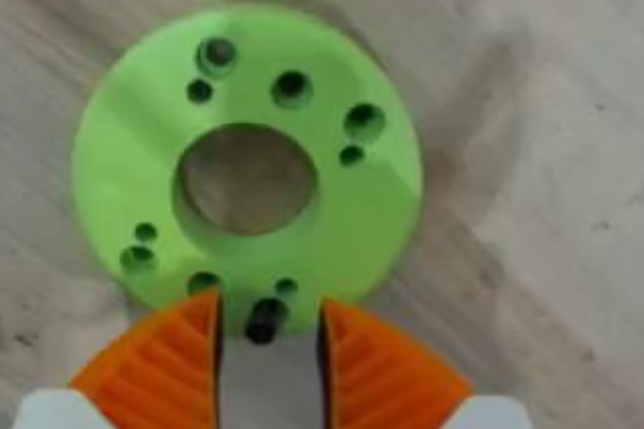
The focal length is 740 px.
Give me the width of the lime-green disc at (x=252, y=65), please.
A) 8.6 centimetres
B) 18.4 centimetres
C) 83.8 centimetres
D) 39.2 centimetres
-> A) 8.6 centimetres
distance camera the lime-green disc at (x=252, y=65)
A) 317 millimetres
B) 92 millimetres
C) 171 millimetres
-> C) 171 millimetres
